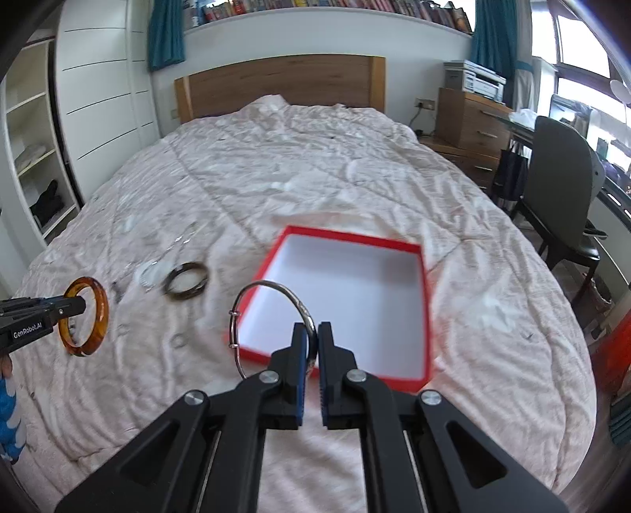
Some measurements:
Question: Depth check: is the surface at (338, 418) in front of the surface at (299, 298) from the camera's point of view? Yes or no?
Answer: Yes.

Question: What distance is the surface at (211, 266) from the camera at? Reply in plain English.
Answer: The camera is 34.7 centimetres from the surface at (211, 266).

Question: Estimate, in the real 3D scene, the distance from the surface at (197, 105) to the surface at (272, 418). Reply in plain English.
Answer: About 203.9 centimetres apart.

